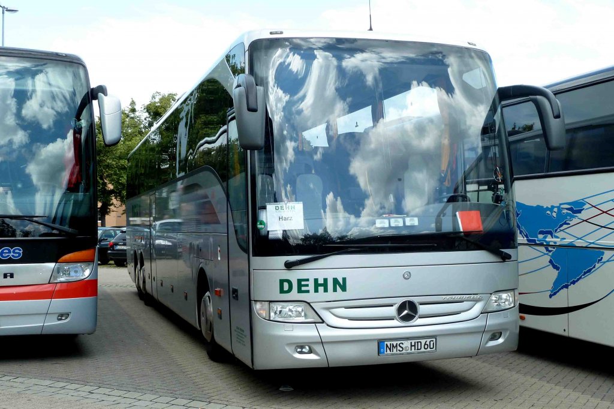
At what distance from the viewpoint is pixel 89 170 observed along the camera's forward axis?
8938 millimetres

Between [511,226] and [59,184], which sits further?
[59,184]

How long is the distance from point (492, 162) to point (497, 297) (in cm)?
126

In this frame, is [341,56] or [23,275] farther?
[23,275]

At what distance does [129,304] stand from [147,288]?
176 cm

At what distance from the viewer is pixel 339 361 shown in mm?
6480

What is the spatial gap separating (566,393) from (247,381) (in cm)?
322

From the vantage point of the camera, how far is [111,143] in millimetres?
8633

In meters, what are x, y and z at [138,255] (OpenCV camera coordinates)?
(-3.60, 1.10, 16.06)

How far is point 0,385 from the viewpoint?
7.76 meters

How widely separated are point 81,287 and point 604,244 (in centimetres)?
590

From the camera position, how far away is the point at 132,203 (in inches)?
680

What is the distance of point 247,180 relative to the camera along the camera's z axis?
6699 millimetres

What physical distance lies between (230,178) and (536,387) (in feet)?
12.4

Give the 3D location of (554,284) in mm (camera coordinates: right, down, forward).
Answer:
(2901, 937, 8781)

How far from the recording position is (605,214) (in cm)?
784

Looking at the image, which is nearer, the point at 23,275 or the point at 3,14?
the point at 23,275

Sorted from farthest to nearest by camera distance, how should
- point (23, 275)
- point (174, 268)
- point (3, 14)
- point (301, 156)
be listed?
point (3, 14) → point (174, 268) → point (23, 275) → point (301, 156)

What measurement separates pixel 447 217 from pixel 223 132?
265 centimetres

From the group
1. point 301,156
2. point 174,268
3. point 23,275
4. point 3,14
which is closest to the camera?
point 301,156

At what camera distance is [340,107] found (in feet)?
22.2

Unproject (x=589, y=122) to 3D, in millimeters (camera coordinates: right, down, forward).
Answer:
(3154, -915, 8391)

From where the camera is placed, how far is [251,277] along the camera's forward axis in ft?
21.8
